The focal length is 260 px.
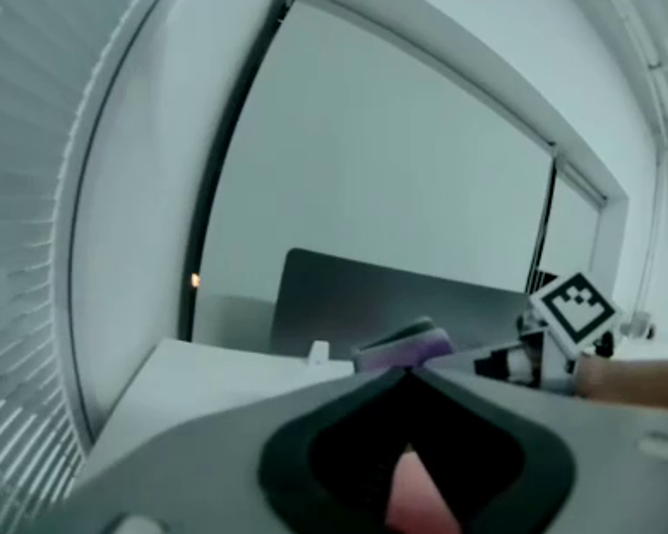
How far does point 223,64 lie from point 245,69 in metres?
0.206

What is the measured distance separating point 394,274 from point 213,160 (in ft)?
2.024

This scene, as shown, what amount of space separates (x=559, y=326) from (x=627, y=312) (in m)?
2.606

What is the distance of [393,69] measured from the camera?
69.5 centimetres

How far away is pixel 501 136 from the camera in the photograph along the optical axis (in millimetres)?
846

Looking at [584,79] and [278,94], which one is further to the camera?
[584,79]

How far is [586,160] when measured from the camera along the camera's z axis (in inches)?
36.19

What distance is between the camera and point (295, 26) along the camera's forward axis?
0.602m

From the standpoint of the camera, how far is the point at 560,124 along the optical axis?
779 mm

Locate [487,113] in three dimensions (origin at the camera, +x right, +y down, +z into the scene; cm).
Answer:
(59.6, -62.5, 81.1)

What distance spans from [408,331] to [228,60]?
738 millimetres

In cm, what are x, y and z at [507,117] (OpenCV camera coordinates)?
(72.7, -65.4, 83.9)

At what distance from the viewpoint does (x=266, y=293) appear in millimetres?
755

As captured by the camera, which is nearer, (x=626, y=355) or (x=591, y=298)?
(x=591, y=298)

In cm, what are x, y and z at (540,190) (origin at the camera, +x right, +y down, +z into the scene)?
(99.2, -36.7, 96.6)

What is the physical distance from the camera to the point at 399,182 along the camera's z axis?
78.3 cm

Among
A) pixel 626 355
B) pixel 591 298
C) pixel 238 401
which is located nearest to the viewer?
pixel 591 298

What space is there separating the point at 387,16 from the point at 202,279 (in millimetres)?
1011

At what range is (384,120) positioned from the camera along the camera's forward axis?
2.389 ft

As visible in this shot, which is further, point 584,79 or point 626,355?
point 626,355

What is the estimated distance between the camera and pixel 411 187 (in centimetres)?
79.7

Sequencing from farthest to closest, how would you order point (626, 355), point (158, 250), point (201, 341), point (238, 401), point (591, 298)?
point (626, 355), point (201, 341), point (158, 250), point (238, 401), point (591, 298)

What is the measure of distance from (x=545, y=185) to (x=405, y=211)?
2.797 ft
